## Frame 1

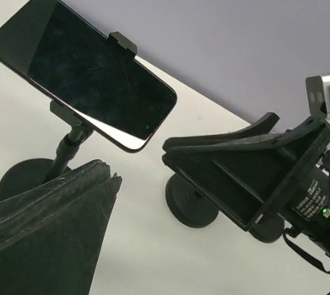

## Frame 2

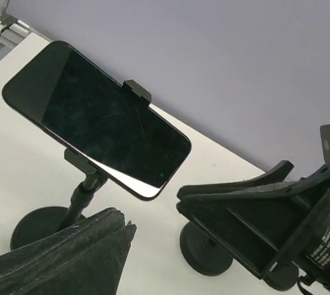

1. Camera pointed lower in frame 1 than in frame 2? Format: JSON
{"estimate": "yes"}
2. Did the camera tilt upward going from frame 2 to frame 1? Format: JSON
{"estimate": "no"}
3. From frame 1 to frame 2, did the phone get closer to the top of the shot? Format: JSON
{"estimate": "no"}
